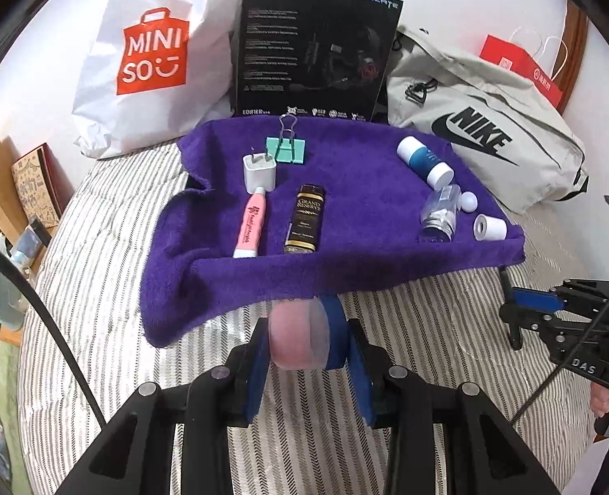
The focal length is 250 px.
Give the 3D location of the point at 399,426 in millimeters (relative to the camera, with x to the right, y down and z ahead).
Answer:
(26, 48, 50)

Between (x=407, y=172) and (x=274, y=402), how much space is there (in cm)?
28.7

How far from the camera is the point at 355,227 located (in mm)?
213

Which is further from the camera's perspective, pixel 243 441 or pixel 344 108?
pixel 344 108

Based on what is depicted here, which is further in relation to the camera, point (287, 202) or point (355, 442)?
point (287, 202)

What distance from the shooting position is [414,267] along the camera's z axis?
17.4 cm

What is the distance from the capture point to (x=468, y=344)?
0.523 ft

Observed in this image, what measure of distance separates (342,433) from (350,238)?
0.487 ft

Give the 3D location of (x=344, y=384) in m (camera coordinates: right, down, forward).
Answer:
(0.025, 0.086, 0.138)

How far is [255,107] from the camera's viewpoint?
317 millimetres

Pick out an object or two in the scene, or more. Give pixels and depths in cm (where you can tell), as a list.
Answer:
- white plug (260, 171): 20.9 cm
- black box (312, 50): 25.6 cm
- white Miniso bag (150, 62)
- purple towel (352, 192): 24.3 cm
- grey Nike bag (486, 135): 26.1 cm

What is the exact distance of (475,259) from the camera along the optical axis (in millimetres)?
189

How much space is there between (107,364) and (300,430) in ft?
0.462

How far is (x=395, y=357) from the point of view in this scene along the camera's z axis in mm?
151

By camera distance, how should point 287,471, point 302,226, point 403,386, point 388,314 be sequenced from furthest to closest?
point 302,226, point 388,314, point 287,471, point 403,386

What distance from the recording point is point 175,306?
0.407 ft

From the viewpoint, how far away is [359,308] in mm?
172

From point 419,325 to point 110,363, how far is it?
23.1 centimetres
